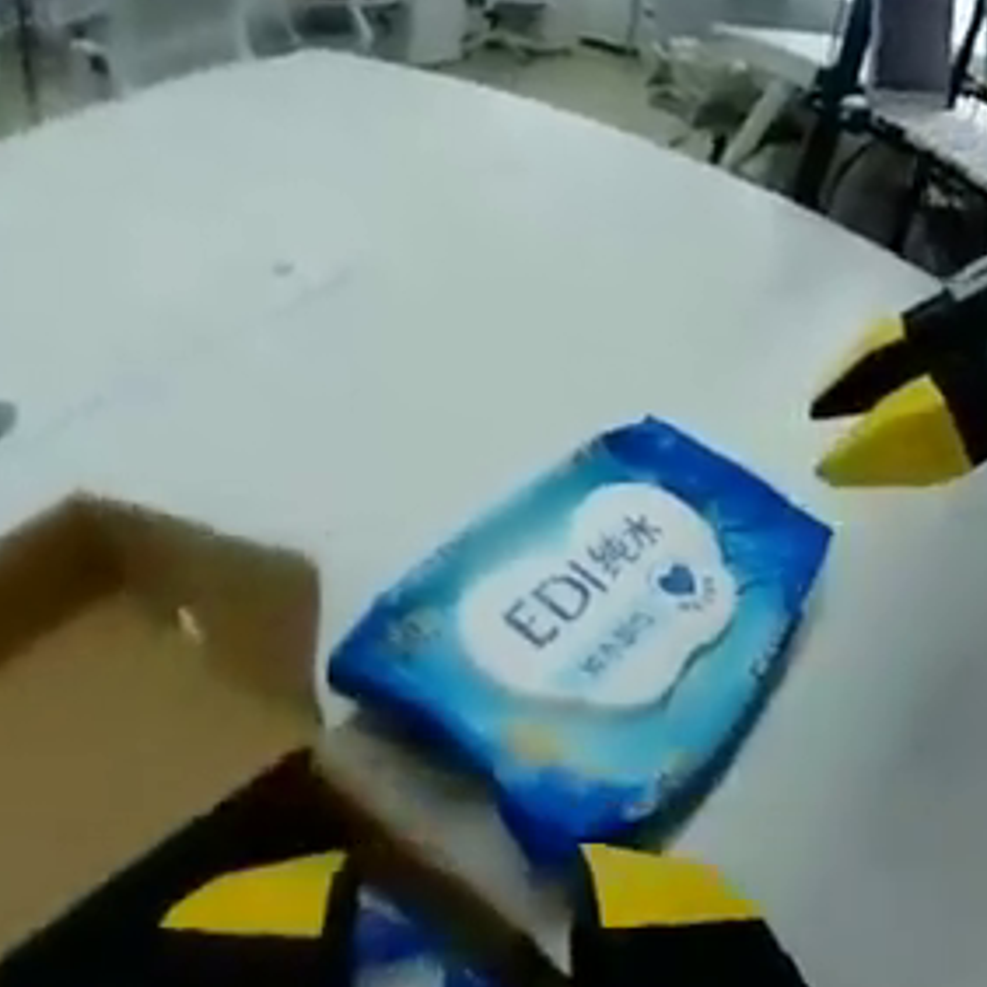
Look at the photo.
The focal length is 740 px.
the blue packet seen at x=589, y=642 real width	117mm
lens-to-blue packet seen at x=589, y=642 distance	233mm
